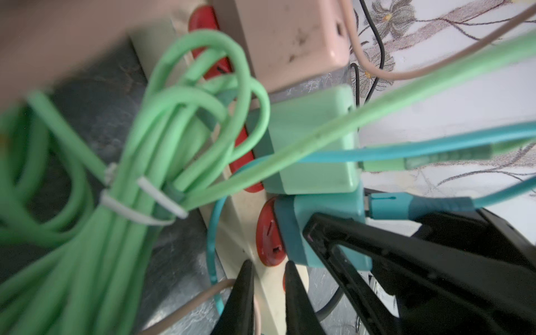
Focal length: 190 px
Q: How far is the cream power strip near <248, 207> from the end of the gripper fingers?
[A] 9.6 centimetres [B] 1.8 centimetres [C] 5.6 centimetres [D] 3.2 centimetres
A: D
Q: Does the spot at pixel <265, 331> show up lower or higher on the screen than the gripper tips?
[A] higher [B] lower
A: B
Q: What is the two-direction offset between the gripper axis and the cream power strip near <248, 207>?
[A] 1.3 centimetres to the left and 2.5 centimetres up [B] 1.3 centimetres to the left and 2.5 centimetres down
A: A
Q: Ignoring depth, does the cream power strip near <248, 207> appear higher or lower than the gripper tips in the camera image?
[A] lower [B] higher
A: B
